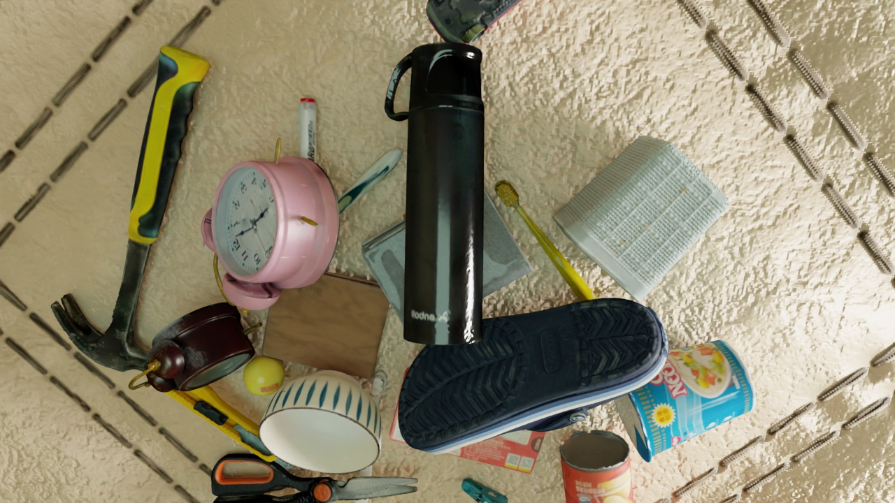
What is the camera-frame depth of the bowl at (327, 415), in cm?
62.7
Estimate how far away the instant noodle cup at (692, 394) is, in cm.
60.1
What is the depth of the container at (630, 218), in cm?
55.2
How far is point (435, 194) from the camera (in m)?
0.514
